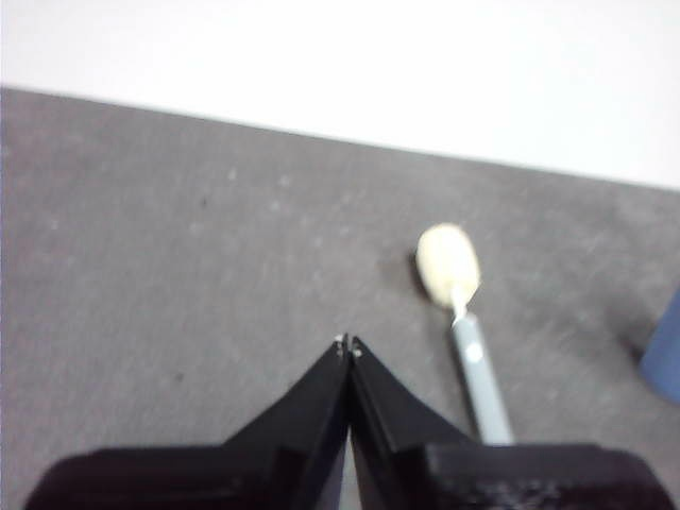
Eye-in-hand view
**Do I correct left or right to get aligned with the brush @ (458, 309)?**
Right.

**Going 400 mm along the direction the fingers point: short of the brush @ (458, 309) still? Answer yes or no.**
No.

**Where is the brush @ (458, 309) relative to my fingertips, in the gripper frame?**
95 mm right, 119 mm down and 271 mm forward.

